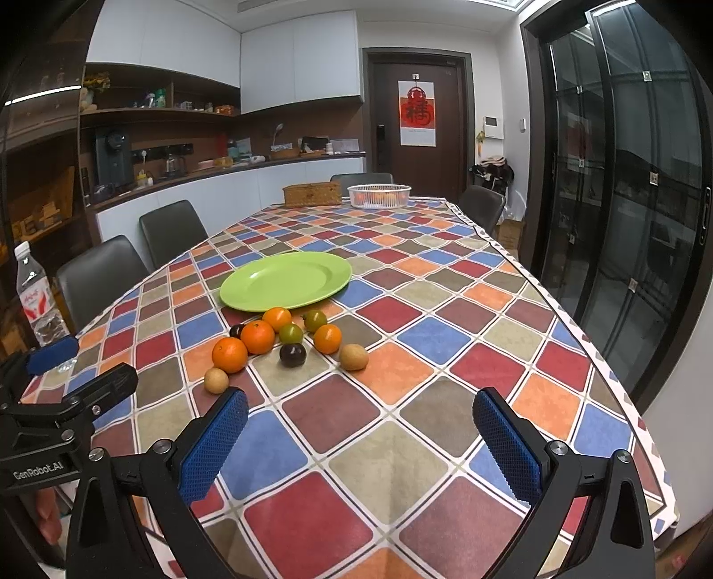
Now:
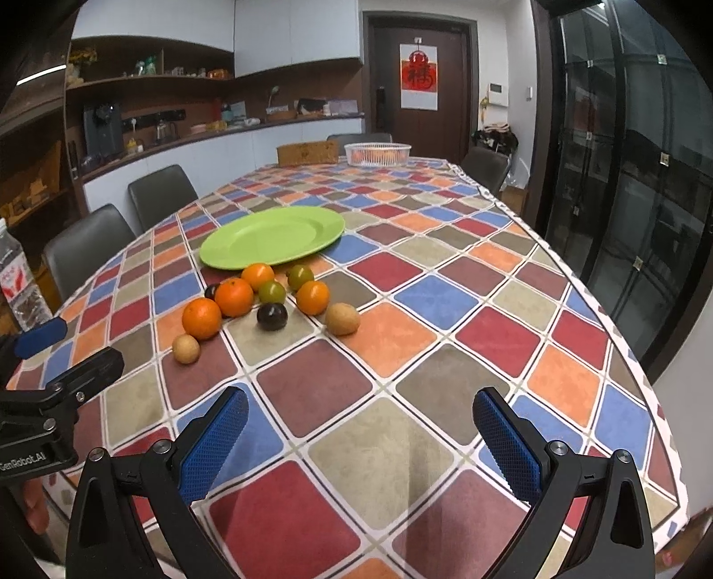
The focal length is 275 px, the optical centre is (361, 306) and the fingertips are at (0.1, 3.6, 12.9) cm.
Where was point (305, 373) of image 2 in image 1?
[323, 402]
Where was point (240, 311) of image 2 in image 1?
[264, 350]
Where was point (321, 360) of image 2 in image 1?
[336, 391]
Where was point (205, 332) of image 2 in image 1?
[233, 367]
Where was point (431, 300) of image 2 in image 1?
[428, 339]
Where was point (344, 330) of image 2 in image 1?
[355, 367]
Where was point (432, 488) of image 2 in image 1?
[431, 491]
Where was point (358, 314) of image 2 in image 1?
[367, 353]
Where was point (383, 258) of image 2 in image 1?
[386, 302]
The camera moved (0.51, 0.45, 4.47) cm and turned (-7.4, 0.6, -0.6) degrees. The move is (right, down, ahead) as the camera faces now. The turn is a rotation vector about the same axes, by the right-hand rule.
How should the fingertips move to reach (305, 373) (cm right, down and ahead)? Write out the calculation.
In image 1: (323, 402)
Lens distortion: small
With the camera's turn undone = (323, 402) rotated by (7.4, -0.6, 0.6) degrees = (321, 363)
Parallax in x = 321 - 305 = 16 px
Pixels from centre = 321 - 361 = -40 px
Depth = (focal length * move right - pixels from centre * move ahead) / parallax = (275 * 0.51 - (-40) * 4.47) / 16 = (140.25 - (-178.8)) / 16 = 319.05 / 16 = 19.9 cm
Right of the camera ≈ -4.2 cm
Down from the camera ≈ 5.0 cm
From the fingertips = (right, down, depth) - fingertips = (-4.2, 5.0, 19.9) - (0.1, 3.6, 12.9) = (-4.3, 1.4, 7.0) cm
If I closed now, would that point be between the fingertips? no
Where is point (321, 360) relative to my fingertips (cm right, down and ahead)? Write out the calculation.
In image 1: (336, 391)
Lens distortion: small
With the camera's turn undone = (336, 391) rotated by (7.4, -0.6, 0.6) degrees = (333, 353)
Parallax in x = 333 - 321 = 12 px
Pixels from centre = 333 - 361 = -28 px
Depth = (focal length * move right - pixels from centre * move ahead) / parallax = (275 * 0.51 - (-28) * 4.47) / 12 = (140.25 - (-125.16)) / 12 = 265.41 / 12 = 22.1 cm
Right of the camera = (x - centre x) * depth / focal length = (321 - 361) * 22.1 / 275 = -3.2 cm
Down from the camera = (y - centre y) * depth / focal length = (360 - 306) * 22.1 / 275 = 4.3 cm
From the fingertips = (right, down, depth) - fingertips = (-3.2, 4.3, 22.1) - (0.1, 3.6, 12.9) = (-3.3, 0.7, 9.2) cm
If I closed now, would that point be between the fingertips? no
